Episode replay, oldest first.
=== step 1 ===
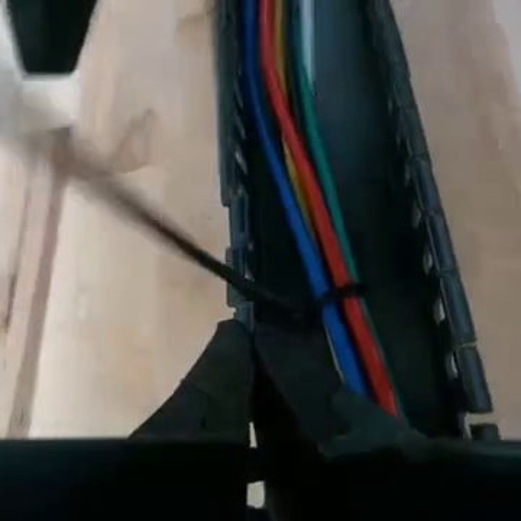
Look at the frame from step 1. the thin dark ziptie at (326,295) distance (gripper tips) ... 3 cm.
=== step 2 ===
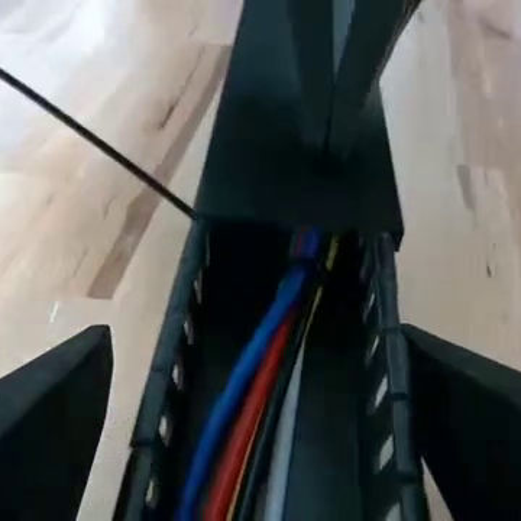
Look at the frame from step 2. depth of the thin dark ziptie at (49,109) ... 25 cm.
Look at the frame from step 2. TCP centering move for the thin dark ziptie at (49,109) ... Left: 10 cm, up: 5 cm.
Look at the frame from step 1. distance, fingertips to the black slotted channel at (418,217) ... 6 cm.
